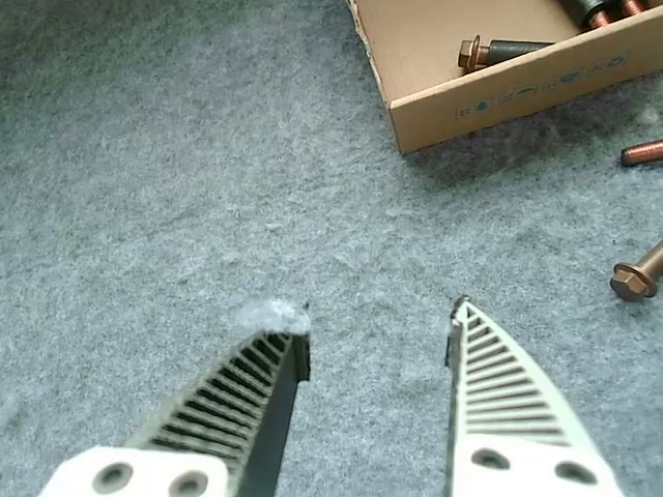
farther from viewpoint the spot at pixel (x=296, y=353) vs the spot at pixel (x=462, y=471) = The spot at pixel (x=296, y=353).
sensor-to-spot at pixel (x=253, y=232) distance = 287 mm.
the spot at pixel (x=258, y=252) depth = 282 mm.
